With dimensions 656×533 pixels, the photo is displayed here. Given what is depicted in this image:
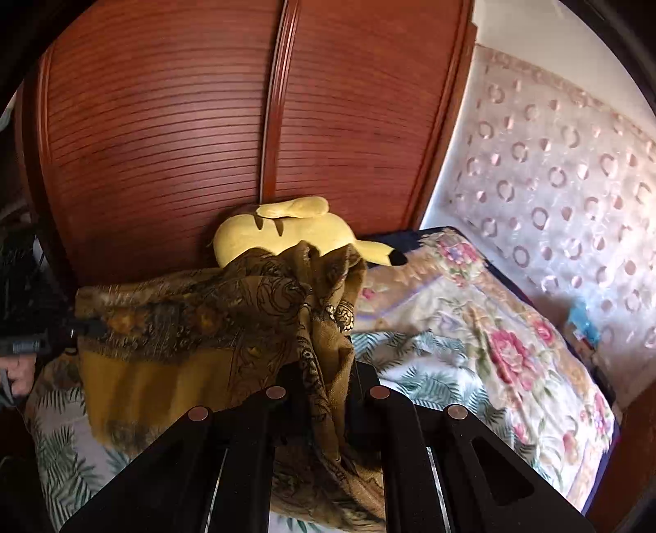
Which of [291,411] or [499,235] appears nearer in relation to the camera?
[291,411]

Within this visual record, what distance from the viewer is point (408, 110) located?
2.356 feet

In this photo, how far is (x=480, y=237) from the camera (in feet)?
5.29

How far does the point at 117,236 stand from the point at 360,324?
72.5 cm

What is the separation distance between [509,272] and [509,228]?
0.30 meters

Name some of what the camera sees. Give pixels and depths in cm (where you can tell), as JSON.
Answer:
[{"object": "bed", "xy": [472, 349], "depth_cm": 65.9}, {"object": "red-brown wooden wardrobe", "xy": [205, 122], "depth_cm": 48.4}, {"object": "cloth", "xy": [197, 327]}]

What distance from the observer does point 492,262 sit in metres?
1.57

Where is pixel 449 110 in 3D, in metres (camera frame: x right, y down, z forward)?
(0.486, -0.685, 0.768)

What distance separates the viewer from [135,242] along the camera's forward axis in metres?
0.58

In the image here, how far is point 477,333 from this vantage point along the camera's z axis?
709mm

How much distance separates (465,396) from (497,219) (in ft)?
4.83

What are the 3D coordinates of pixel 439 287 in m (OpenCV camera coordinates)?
(0.391, 0.018, 0.836)

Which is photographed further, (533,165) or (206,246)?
(533,165)

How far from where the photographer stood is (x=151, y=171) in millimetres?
490

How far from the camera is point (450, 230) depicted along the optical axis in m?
1.10

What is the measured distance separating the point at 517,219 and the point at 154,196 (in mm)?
1910

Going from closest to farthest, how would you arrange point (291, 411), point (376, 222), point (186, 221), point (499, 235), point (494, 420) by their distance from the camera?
point (291, 411) → point (494, 420) → point (186, 221) → point (376, 222) → point (499, 235)

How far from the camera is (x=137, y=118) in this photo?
1.235 feet
